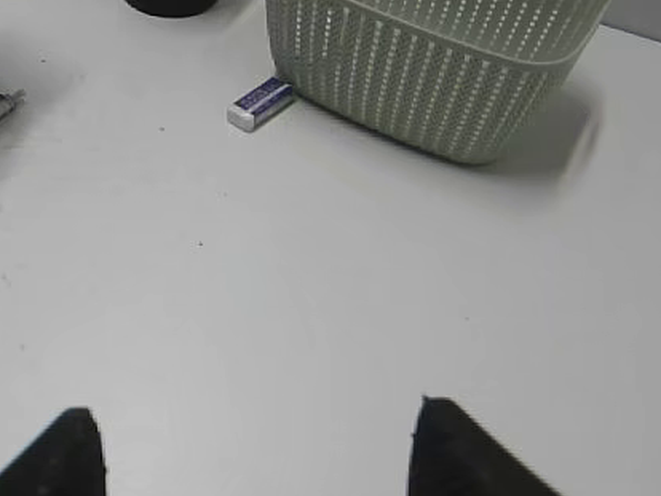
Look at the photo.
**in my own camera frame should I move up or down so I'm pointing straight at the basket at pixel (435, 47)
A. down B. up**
B

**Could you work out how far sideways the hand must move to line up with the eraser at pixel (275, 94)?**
Right 1.7 centimetres

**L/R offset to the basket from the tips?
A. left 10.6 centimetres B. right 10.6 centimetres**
B

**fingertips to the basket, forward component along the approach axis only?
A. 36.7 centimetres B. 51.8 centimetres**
A

